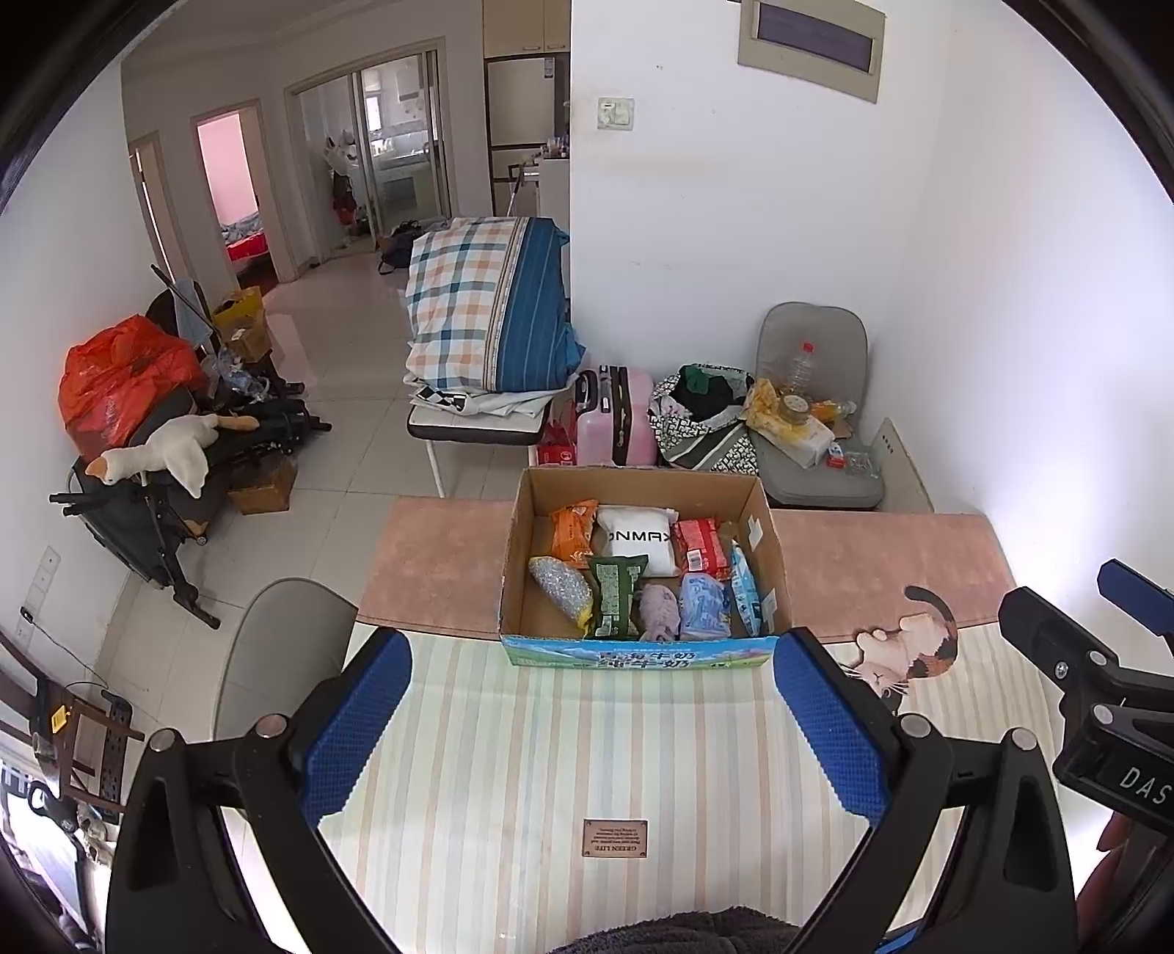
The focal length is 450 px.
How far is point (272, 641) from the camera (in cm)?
46.4
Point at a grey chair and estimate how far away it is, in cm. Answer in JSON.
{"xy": [814, 486], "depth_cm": 116.5}
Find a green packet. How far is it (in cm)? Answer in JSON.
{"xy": [614, 595], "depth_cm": 55.8}
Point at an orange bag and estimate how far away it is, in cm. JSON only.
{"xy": [574, 528], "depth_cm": 63.9}
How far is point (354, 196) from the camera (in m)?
3.436
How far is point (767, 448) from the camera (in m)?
1.249
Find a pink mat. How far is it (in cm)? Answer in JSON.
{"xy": [880, 557], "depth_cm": 66.8}
